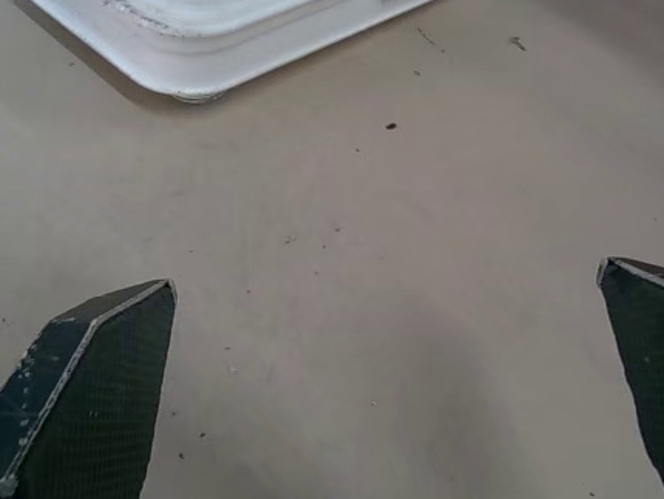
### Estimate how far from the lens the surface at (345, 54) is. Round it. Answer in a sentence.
From the lens, the surface at (345, 54) is about 21 centimetres away.

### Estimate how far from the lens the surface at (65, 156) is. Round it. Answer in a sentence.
From the lens, the surface at (65, 156) is about 16 centimetres away.

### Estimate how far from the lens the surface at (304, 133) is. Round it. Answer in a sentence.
From the lens, the surface at (304, 133) is about 18 centimetres away.

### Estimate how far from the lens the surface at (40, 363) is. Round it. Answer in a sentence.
From the lens, the surface at (40, 363) is about 7 centimetres away.

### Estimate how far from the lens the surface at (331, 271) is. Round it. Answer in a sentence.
From the lens, the surface at (331, 271) is about 15 centimetres away.

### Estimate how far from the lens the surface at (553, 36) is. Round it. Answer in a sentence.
From the lens, the surface at (553, 36) is about 25 centimetres away.

